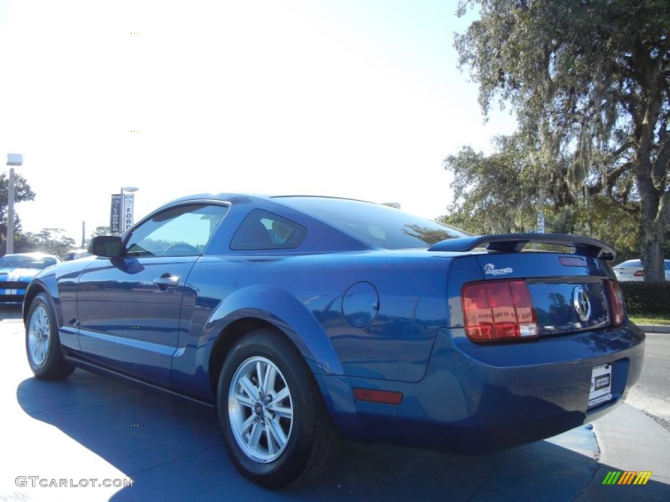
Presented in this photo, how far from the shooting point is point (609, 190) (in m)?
19.5

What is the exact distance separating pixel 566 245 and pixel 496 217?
17893 millimetres

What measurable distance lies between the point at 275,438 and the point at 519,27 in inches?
592

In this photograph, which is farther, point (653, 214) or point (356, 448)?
point (653, 214)

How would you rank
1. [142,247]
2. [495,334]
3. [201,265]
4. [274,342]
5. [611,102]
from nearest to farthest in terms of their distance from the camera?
[495,334]
[274,342]
[201,265]
[142,247]
[611,102]

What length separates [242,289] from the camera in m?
3.18

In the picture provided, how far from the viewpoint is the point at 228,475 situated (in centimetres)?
319

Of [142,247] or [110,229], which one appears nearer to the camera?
[142,247]

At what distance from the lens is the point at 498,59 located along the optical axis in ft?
56.2

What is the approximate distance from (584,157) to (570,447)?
14.5 m

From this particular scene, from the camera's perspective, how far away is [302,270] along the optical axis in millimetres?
2986

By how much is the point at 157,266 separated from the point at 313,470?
1759 mm

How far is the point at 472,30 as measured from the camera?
18.2 meters

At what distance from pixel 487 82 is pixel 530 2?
110 inches

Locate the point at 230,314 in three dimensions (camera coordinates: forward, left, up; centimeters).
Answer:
(316, 56, -34)

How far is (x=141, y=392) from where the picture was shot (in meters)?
4.83

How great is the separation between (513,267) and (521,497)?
4.01 ft

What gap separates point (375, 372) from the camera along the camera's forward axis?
2598 mm

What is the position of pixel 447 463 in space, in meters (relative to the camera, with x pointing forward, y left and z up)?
(3.42, -0.65, -1.23)

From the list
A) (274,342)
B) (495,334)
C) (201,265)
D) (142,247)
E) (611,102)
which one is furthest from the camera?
(611,102)

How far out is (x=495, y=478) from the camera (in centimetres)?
320

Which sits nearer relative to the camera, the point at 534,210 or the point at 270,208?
the point at 270,208

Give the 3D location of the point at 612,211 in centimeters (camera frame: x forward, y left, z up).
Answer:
(2234, -1049, 150)
